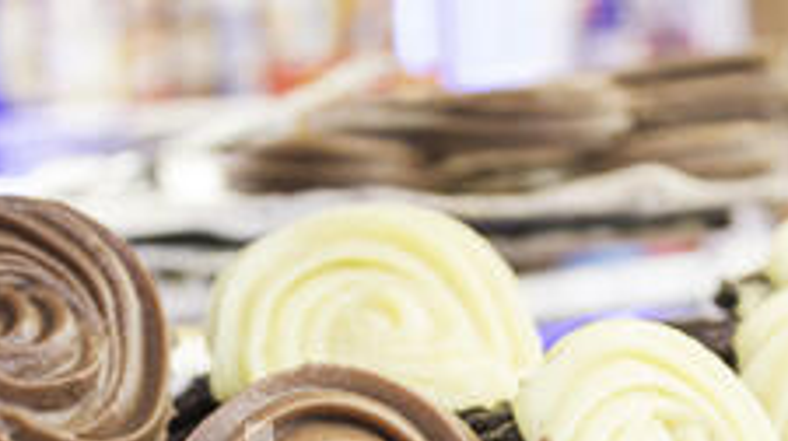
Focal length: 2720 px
The camera sees the white cream swirl pastry @ (376, 306) at a depth of 55.8 cm.
The actual length of the white cream swirl pastry @ (376, 306) is close to 6.5 cm.
